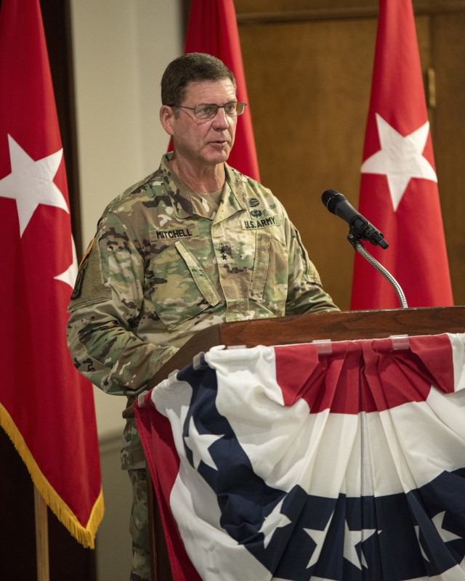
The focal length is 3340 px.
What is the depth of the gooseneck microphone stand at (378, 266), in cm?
776.9
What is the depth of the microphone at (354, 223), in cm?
779.2
